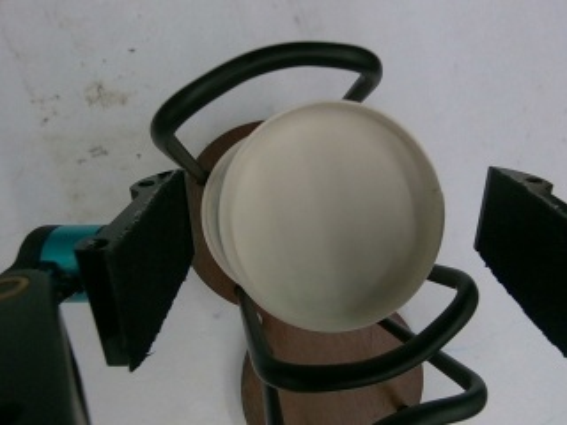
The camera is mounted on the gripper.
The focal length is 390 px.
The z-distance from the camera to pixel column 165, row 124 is 101 millimeters.
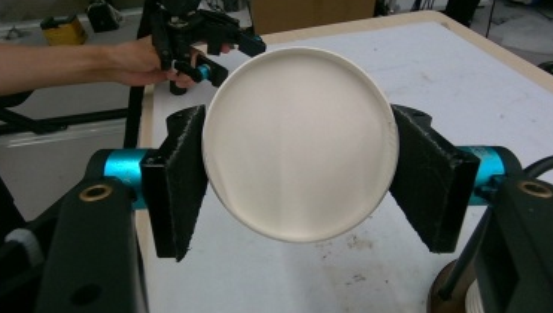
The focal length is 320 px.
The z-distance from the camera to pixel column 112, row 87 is 1739 millimeters.
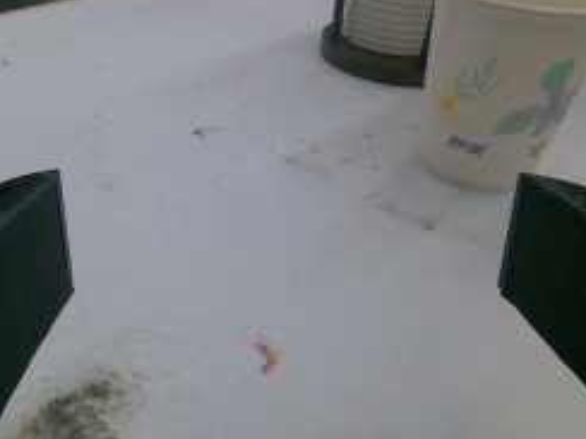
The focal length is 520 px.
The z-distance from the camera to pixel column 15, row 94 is 275 millimeters.
